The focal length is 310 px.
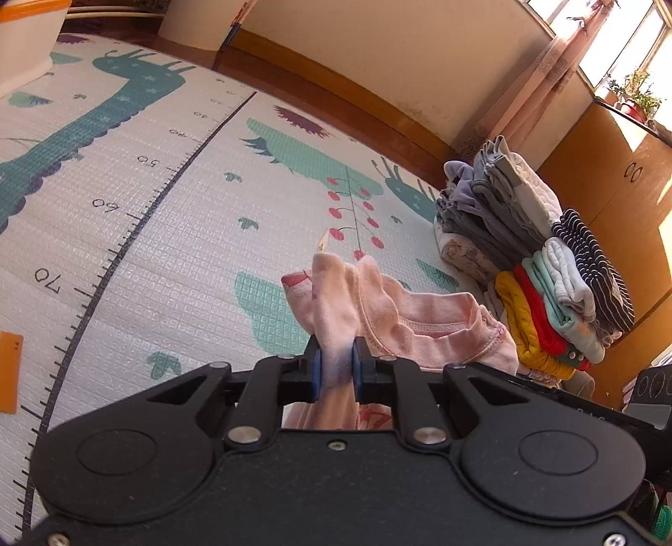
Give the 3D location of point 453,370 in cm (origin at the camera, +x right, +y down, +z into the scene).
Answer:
(3.7, 3.2, 9.2)

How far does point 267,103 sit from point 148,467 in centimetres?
79.5

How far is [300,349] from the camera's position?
27.0 centimetres

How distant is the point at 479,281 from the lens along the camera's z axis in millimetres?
614

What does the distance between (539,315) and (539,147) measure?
60.98 inches

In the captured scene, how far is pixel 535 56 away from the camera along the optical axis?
1102 millimetres

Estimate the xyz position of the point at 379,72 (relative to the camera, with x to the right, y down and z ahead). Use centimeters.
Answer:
(19.6, -93.3, 125.3)

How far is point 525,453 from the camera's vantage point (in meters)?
0.048

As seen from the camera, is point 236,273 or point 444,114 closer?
point 236,273

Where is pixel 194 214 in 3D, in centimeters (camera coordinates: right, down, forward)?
(-15.3, -6.0, 30.6)

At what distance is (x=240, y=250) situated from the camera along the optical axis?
311mm

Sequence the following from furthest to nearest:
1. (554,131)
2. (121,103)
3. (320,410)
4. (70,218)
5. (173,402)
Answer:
(554,131), (121,103), (70,218), (320,410), (173,402)

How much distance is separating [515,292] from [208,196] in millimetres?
509

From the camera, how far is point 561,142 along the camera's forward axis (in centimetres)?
140.4

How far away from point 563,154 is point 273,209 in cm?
181.5

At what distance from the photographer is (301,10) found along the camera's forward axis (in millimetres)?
1031

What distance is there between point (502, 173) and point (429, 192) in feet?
1.372

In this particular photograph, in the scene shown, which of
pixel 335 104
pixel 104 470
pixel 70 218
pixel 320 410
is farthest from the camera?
pixel 335 104

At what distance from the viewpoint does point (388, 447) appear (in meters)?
0.056

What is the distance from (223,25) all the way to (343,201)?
3.207 feet

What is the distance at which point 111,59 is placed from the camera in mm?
449

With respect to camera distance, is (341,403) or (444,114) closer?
(341,403)

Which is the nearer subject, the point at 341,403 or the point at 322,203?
the point at 341,403
